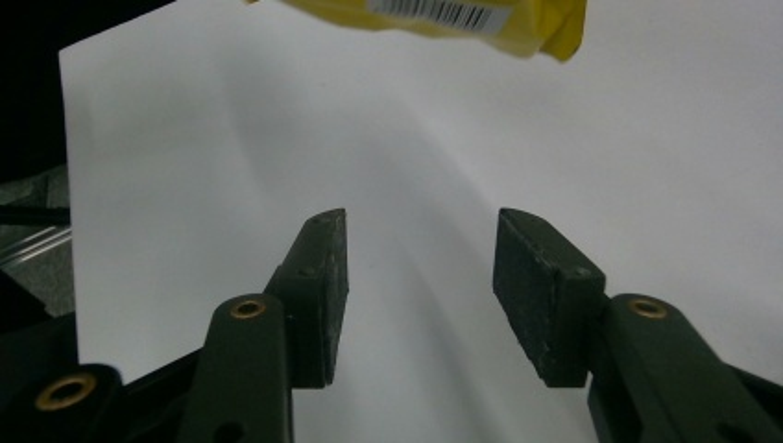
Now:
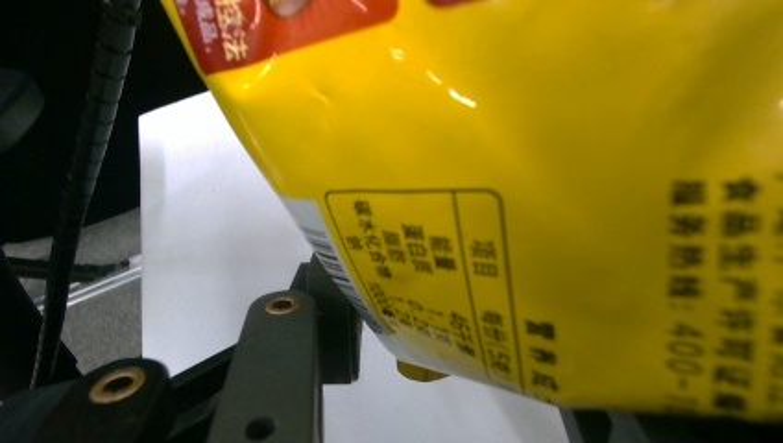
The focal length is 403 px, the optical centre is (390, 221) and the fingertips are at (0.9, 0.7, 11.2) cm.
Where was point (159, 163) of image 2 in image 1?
[85, 102]
